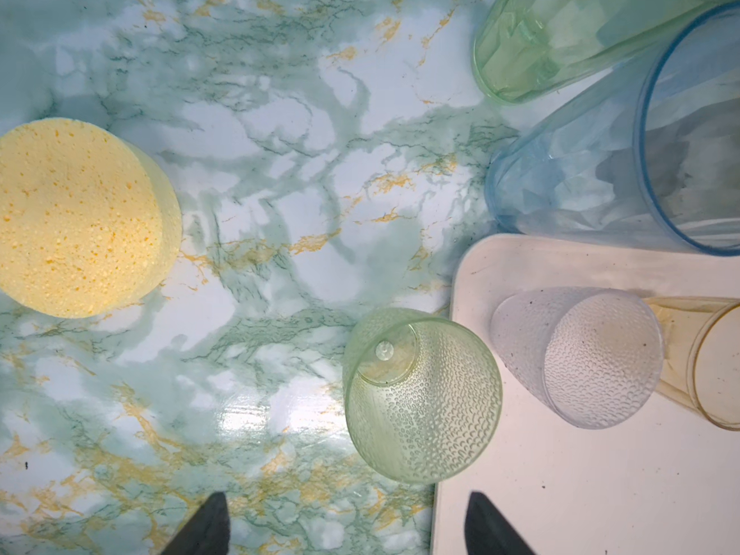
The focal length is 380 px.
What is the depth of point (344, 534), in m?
0.289
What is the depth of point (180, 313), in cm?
25.6
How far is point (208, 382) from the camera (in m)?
0.264
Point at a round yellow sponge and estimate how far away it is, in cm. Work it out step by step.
Pixel: (68, 217)
Edges: (24, 305), (118, 138)
Size in the image = √((118 - 24)² + (305 - 138)²) = 192 px
True size ≈ 10.3 cm
Depth = focal length × true size / size in the image = 380 × 10.3 / 192 = 20.4 cm
